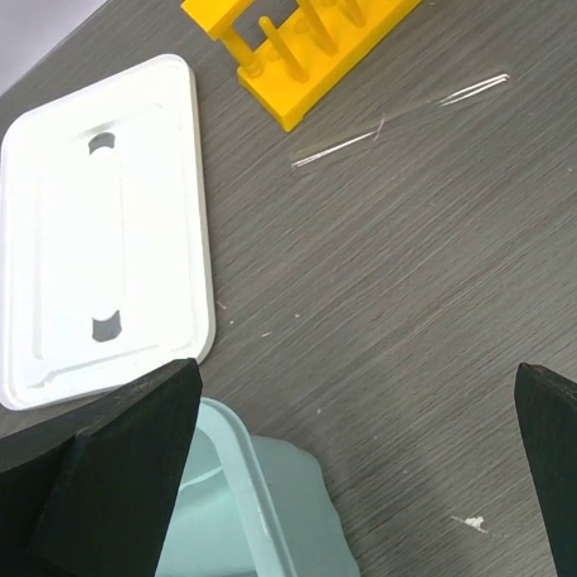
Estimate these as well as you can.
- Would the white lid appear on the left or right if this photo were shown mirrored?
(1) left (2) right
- 2
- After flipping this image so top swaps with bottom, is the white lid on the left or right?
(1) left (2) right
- 1
